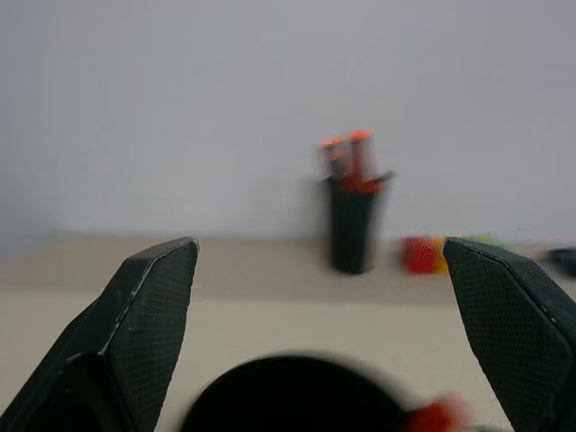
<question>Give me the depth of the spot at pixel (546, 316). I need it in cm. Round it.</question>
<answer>6</answer>
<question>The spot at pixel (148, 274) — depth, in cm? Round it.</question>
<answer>7</answer>
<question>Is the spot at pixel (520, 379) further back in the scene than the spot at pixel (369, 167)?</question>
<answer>No.</answer>
